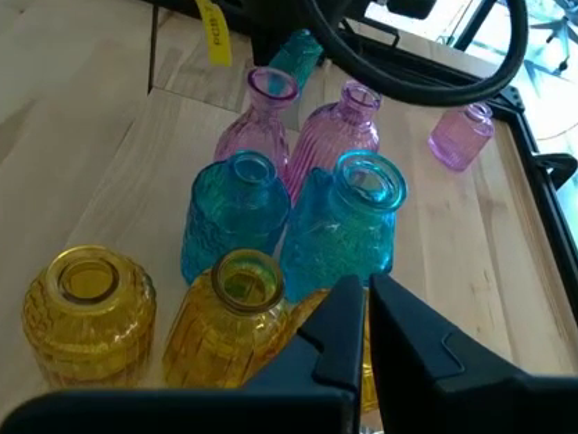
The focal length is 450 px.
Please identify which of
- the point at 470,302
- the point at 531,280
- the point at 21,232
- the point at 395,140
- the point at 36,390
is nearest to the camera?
the point at 36,390

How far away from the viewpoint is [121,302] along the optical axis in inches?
8.57

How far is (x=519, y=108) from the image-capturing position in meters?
0.702

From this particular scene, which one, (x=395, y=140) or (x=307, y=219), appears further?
(x=395, y=140)

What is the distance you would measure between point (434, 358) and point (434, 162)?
1.808ft

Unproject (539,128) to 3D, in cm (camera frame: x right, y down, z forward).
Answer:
(148.5, -52.5, 257.0)

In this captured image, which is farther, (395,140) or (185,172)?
(395,140)

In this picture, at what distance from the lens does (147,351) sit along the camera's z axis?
25.7cm

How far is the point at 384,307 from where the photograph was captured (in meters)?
0.084

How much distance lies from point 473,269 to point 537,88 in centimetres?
299.5

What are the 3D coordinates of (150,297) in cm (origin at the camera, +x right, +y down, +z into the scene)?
(-7.0, 4.1, 23.7)

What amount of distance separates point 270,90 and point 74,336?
0.196 meters

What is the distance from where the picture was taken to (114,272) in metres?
0.221

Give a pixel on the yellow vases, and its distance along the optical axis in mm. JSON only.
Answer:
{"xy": [86, 315], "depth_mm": 208}

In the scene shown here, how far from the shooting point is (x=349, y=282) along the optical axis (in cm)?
10.0

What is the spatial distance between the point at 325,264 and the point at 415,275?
8.31 inches

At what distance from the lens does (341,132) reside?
0.324 m

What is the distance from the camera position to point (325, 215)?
0.269 meters
